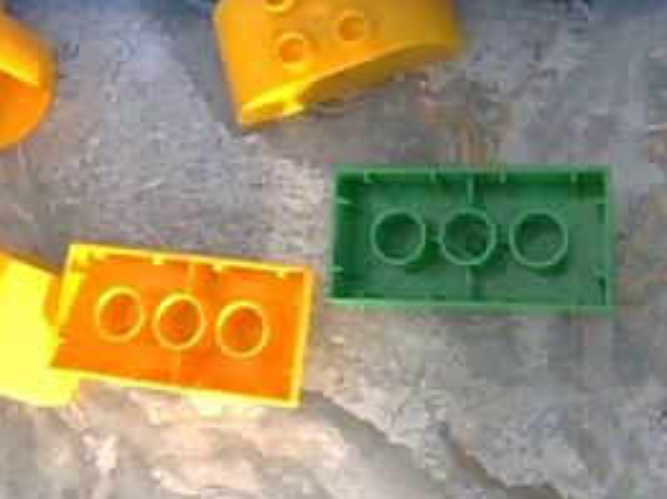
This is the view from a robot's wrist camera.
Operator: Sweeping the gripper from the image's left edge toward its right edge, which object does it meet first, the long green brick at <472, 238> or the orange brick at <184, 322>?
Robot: the orange brick
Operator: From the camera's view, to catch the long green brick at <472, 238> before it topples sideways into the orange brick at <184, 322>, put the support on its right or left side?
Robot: left
